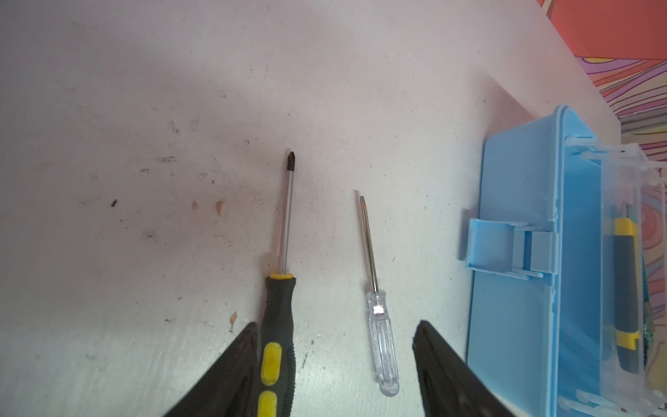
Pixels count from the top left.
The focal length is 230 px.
[request] Straight-line distance, gripper fingertips to the black-and-yellow screwdriver at <274, 381>? (in meters) Roughly is fine. Leave out the unit.
[reply] 0.06
